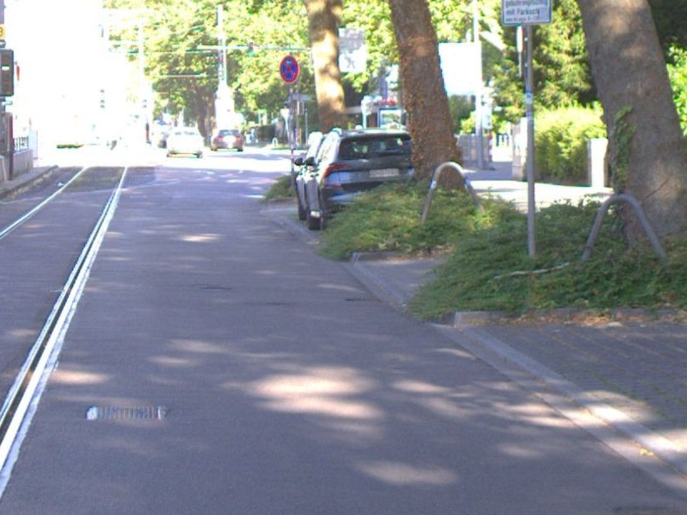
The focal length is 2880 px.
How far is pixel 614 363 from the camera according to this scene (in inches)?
725

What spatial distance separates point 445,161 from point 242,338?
60.0 feet

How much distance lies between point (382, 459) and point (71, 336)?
26.5ft

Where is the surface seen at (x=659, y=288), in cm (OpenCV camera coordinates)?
(240, 23, 2218)

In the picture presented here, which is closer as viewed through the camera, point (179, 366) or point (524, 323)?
point (179, 366)

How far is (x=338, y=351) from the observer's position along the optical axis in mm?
19795

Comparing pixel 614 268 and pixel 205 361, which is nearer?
pixel 205 361

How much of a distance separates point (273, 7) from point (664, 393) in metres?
45.8

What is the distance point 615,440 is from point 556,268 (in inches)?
329

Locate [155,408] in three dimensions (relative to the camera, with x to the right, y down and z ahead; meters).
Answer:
(-1.01, 0.81, 15.50)

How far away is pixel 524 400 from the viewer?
16.4 metres

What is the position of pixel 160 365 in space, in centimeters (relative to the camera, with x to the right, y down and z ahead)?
(-116, 68, 1832)

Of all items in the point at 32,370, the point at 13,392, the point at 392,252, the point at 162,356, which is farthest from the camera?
the point at 392,252

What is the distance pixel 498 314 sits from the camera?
74.1 feet

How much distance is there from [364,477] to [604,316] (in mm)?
9559

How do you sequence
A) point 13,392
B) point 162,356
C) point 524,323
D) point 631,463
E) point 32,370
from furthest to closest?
1. point 524,323
2. point 162,356
3. point 32,370
4. point 13,392
5. point 631,463

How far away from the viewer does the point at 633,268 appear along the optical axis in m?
22.3

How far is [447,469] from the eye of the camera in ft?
43.3

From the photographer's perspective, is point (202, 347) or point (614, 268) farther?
point (614, 268)

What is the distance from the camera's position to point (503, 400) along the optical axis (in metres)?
16.4

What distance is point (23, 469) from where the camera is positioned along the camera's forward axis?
12708 mm

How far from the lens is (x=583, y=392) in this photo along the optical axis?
17.0 metres

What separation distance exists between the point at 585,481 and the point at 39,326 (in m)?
9.42
